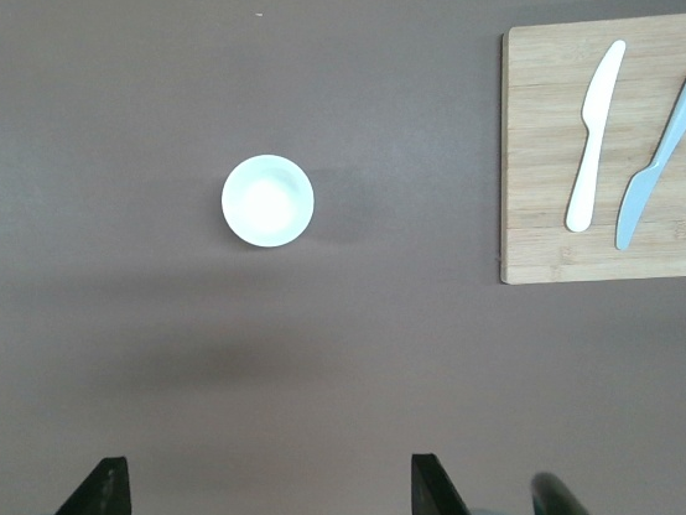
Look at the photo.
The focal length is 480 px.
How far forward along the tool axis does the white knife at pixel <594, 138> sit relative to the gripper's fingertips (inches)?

12 inches

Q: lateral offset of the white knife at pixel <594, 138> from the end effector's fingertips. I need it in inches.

11 inches to the right

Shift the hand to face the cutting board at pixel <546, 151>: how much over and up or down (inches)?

10 inches to the right / 6 inches up

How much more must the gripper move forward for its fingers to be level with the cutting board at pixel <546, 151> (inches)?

12 inches

